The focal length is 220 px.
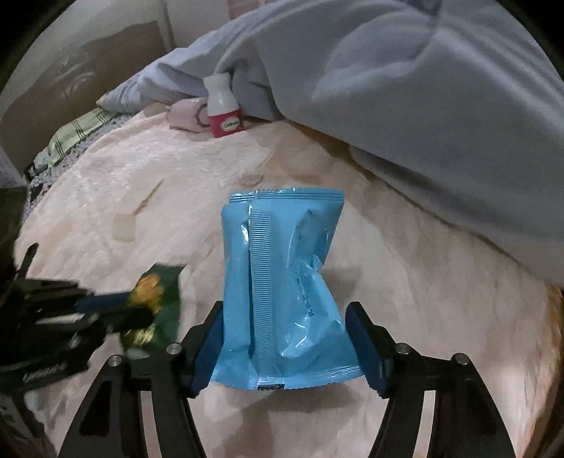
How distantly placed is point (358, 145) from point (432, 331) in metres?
0.151

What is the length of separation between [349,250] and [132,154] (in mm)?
434

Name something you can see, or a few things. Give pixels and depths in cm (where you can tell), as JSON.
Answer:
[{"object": "blue plastic wrapper", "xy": [286, 278], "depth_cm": 9.0}, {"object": "checked cloth", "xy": [76, 132]}]

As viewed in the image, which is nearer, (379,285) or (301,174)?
(379,285)

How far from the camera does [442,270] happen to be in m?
0.125

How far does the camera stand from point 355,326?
0.302 ft

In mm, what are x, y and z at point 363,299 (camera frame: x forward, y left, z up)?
(135, -52, -34)

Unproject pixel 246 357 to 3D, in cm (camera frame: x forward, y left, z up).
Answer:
(8.7, 1.7, -4.8)

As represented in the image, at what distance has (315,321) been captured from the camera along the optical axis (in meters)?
0.089

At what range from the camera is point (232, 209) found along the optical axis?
0.099 metres

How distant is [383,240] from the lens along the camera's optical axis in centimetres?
15.3

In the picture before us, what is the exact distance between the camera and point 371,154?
0.162m

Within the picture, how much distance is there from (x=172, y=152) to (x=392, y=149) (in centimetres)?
30.6

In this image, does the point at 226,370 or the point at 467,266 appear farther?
the point at 467,266

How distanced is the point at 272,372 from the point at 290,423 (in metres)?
0.054

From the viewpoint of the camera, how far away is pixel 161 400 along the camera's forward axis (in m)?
0.045

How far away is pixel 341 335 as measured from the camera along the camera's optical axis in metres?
0.088

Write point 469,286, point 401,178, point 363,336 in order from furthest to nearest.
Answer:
point 401,178 > point 469,286 > point 363,336
